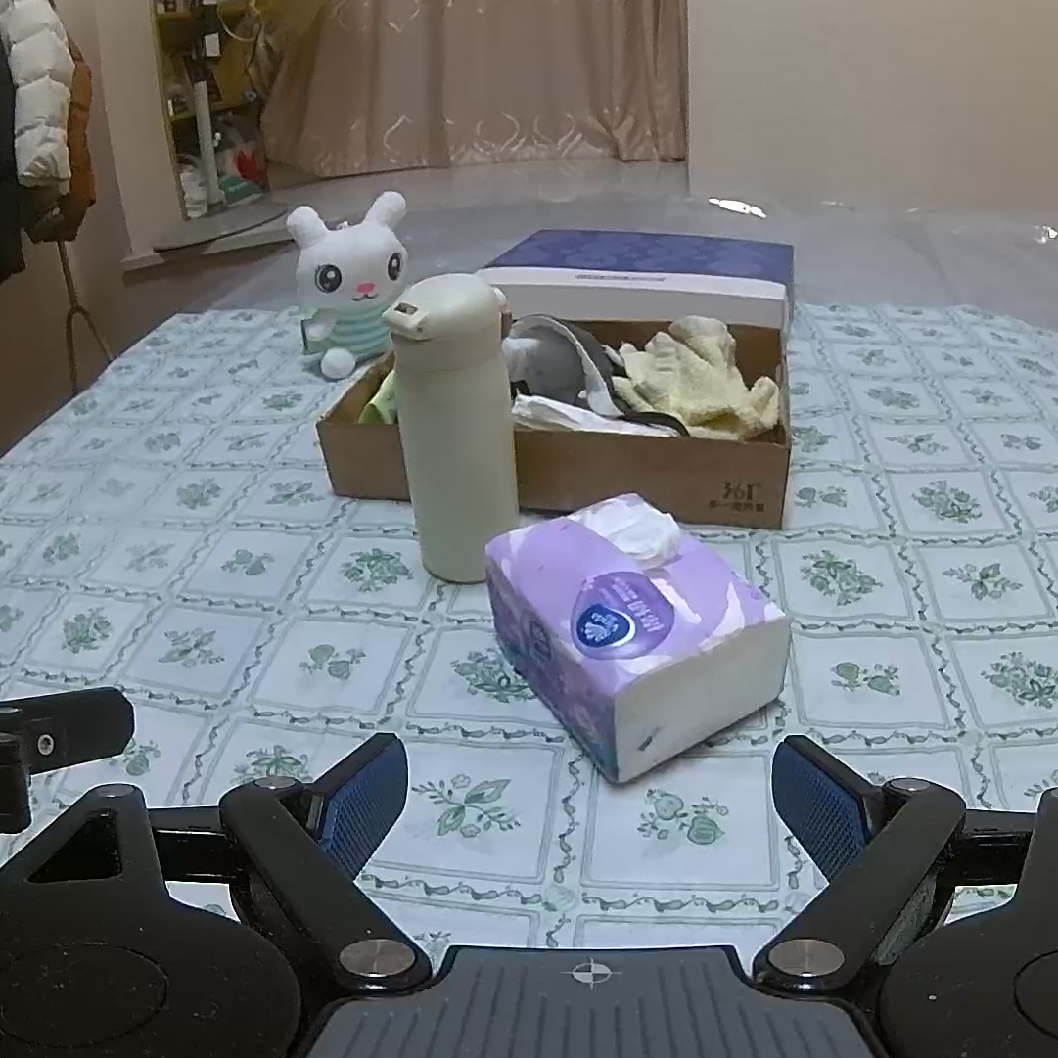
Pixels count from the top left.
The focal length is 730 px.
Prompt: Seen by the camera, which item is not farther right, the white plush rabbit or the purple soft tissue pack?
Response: the white plush rabbit

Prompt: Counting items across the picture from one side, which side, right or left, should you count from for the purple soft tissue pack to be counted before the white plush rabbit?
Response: right

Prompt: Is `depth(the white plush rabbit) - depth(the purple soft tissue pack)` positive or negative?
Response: positive

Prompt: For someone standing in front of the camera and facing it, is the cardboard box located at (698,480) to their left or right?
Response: left

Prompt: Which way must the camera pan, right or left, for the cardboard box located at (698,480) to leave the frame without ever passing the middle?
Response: left

